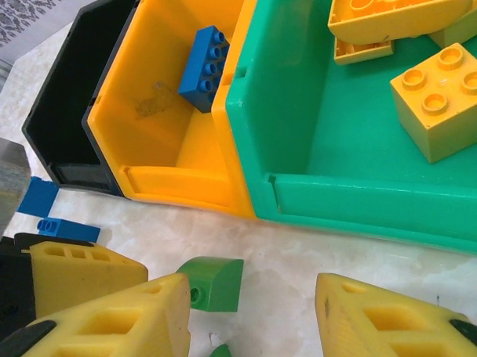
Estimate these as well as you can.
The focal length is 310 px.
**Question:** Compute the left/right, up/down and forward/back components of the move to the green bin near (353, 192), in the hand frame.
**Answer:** Estimate: 4.3 centimetres to the right, 0.8 centimetres up and 4.5 centimetres forward.

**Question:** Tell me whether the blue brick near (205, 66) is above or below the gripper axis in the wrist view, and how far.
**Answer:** Around 4.2 centimetres up, I think.

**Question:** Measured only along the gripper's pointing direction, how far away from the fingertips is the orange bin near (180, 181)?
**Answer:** About 10.2 centimetres.

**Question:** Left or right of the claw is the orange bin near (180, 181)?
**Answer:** Left for the orange bin near (180, 181).

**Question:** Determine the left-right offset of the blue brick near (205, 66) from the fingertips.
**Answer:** It comes to 3.5 centimetres to the left.

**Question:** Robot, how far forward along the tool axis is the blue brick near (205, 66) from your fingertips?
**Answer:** About 18.5 centimetres.

